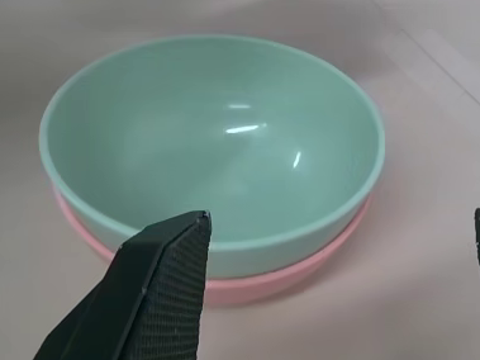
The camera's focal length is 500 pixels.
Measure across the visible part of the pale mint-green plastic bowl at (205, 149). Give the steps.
Actual size ≈ 13.9 cm
Edge pixels: (48, 106), (368, 194)
Apparent size = sqrt((368 - 48)^2 + (194 - 106)^2) = 332 px
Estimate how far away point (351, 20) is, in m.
0.41
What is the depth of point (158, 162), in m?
0.26
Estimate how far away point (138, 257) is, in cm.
7.4
